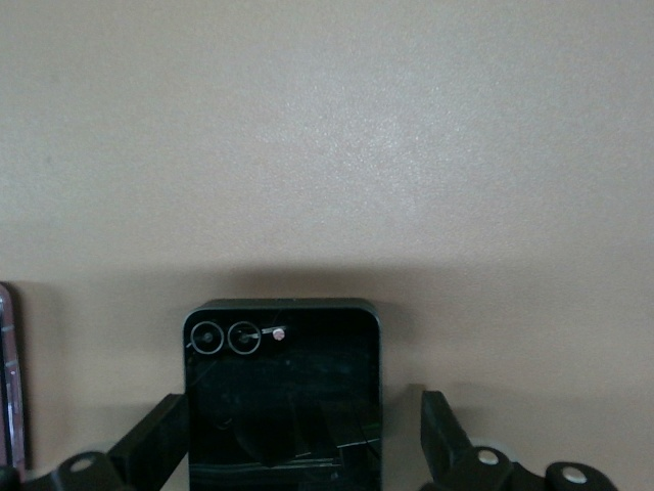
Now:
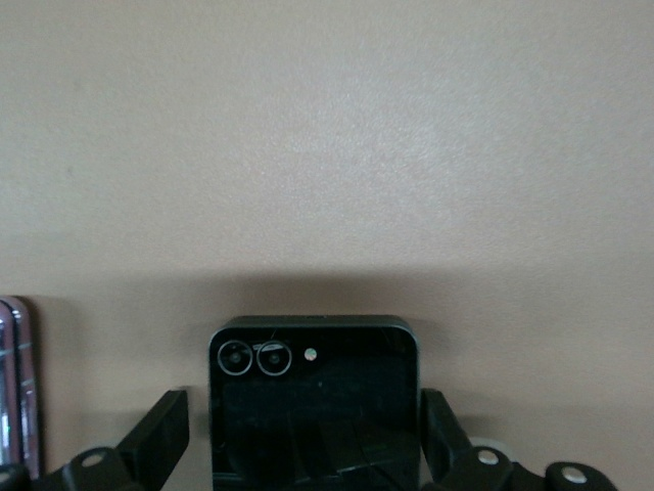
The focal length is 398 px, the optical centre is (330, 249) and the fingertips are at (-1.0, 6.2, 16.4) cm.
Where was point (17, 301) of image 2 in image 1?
[0, 286]
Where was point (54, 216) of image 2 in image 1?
[34, 204]
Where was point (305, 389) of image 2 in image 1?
[274, 367]
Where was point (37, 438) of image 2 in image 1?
[22, 419]
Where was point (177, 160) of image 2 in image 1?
[152, 150]
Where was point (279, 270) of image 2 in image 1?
[251, 256]
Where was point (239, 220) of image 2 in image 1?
[212, 208]
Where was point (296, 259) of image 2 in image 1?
[267, 245]
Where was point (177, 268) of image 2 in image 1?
[153, 254]
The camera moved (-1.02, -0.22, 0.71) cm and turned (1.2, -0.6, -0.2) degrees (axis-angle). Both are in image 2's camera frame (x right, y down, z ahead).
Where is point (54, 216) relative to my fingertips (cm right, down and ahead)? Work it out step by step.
In image 1: (34, 204)
Lens distortion: small
With the camera's turn undone = (34, 204) rotated by (-1.2, 0.6, 0.2) degrees = (41, 212)
Disparity in x = 41 - 54 = -13 px
Pixels from centre = 41 - 330 = -289 px
Depth = (focal length * move right - pixels from centre * move ahead) / disparity = (398 * (-1.02) - (-289) * 0.71) / (-13) = (-405.96 - (-205.19)) / (-13) = -200.77 / (-13) = 15.4 cm
Right of the camera ≈ -10.8 cm
Down from the camera ≈ -1.3 cm
Offset = (right, down, depth) - fingertips = (-10.8, -1.3, 15.4) - (-1.0, 6.2, 16.4) = (-9.8, -7.5, -1.0) cm
Between the fingers? no
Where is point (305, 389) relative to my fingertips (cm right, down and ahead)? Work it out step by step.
In image 1: (274, 367)
Lens distortion: small
With the camera's turn undone = (274, 367) rotated by (-1.2, 0.6, 0.2) degrees = (277, 376)
Disparity in x = 277 - 305 = -28 px
Pixels from centre = 277 - 330 = -53 px
Depth = (focal length * move right - pixels from centre * move ahead) / disparity = (398 * (-1.02) - (-53) * 0.71) / (-28) = (-405.96 - (-37.63)) / (-28) = -368.33 / (-28) = 13.2 cm
Right of the camera = (x - centre x) * depth / focal length = (305 - 330) * 13.2 / 398 = -0.8 cm
Down from the camera = (y - centre y) * depth / focal length = (389 - 249) * 13.2 / 398 = 4.6 cm
Offset = (right, down, depth) - fingertips = (-0.8, 4.6, 13.2) - (-1.0, 6.2, 16.4) = (0.2, -1.6, -3.2) cm
Between the fingers? no
